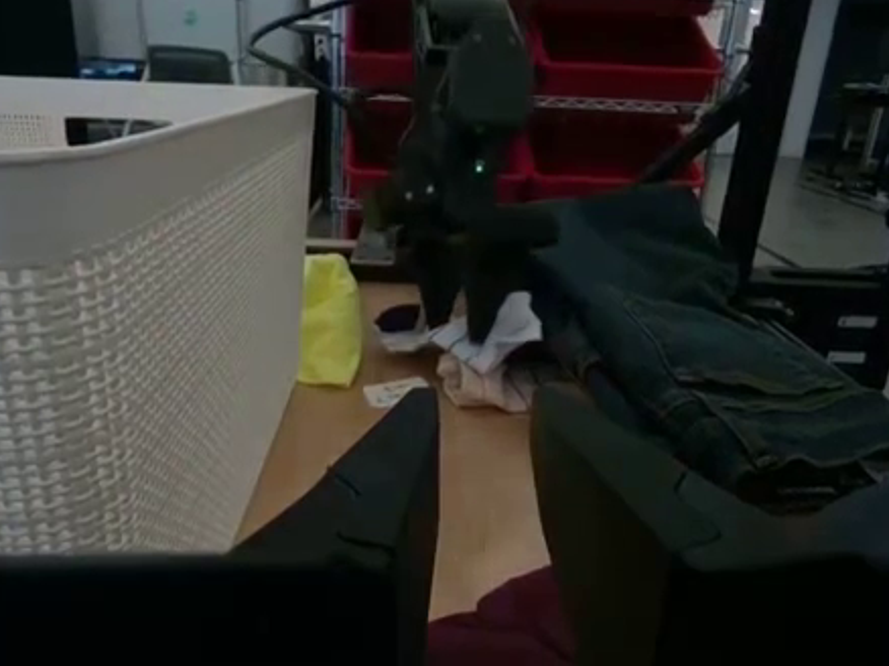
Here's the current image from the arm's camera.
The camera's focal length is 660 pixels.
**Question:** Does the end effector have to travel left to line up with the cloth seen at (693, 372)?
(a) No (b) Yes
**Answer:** (a) No

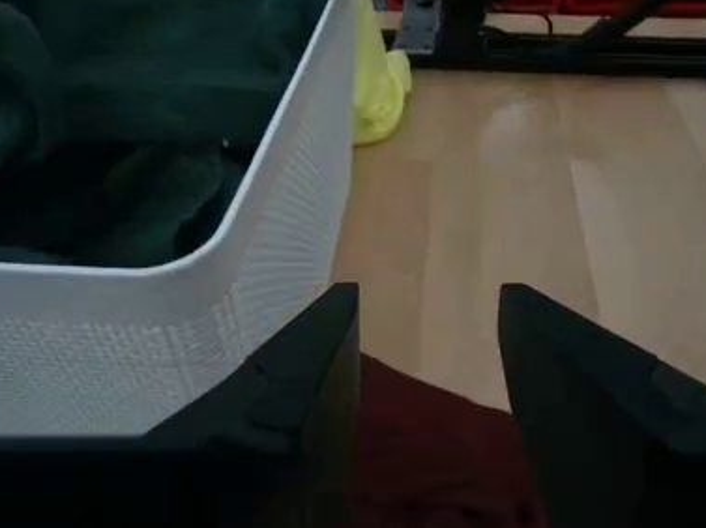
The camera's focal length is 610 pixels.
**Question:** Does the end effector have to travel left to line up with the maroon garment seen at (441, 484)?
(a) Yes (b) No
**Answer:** (b) No

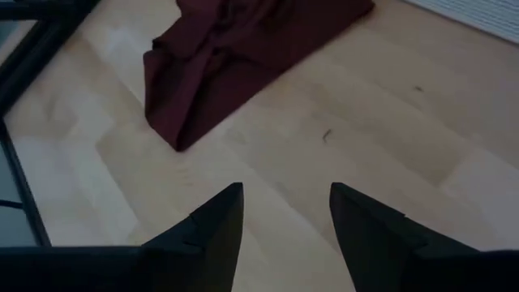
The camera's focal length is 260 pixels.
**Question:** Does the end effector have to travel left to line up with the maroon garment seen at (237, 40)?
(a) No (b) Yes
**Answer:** (b) Yes

